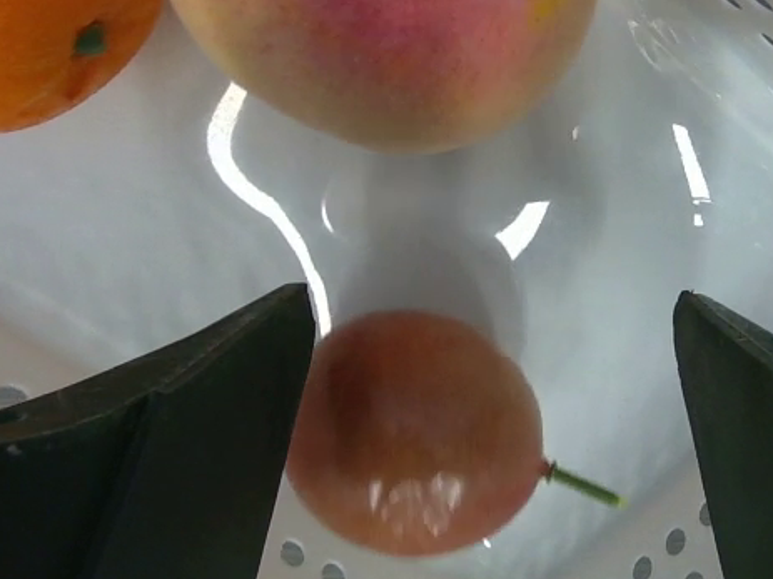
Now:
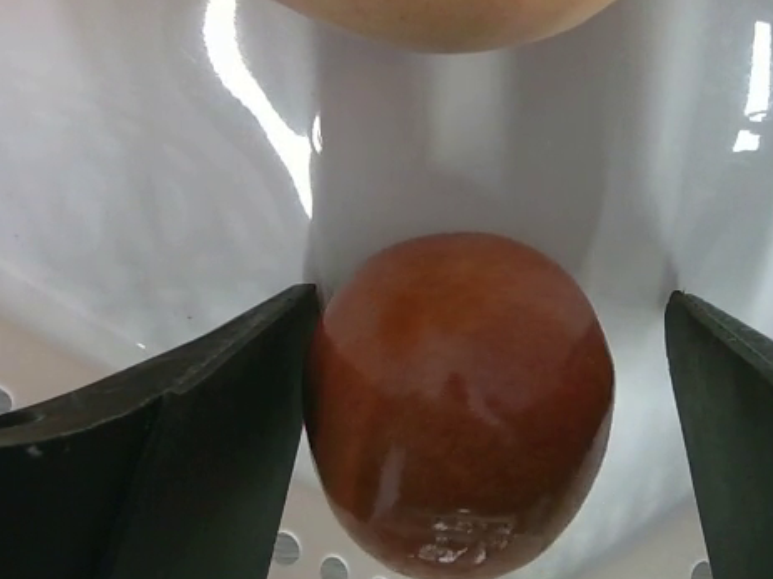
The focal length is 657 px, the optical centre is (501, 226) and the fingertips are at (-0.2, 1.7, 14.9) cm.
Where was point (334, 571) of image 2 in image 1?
[333, 574]
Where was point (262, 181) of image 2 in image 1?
[262, 249]
